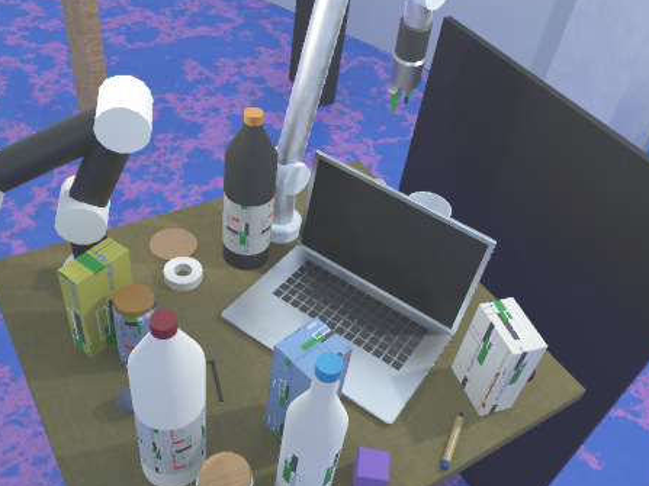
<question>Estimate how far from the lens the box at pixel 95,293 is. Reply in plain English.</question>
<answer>The box at pixel 95,293 lies at roughly 94.4 centimetres from the camera.</answer>
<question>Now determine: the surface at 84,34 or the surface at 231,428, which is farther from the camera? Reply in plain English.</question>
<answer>Of the surface at 84,34 and the surface at 231,428, the camera is farther from the surface at 84,34.</answer>
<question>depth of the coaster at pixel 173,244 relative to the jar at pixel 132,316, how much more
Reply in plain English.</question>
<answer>Along the optical axis, the coaster at pixel 173,244 is offset behind the jar at pixel 132,316 by 28.6 centimetres.</answer>
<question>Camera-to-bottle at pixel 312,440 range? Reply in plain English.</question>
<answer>The distance from the camera to the bottle at pixel 312,440 is 74.7 centimetres.</answer>
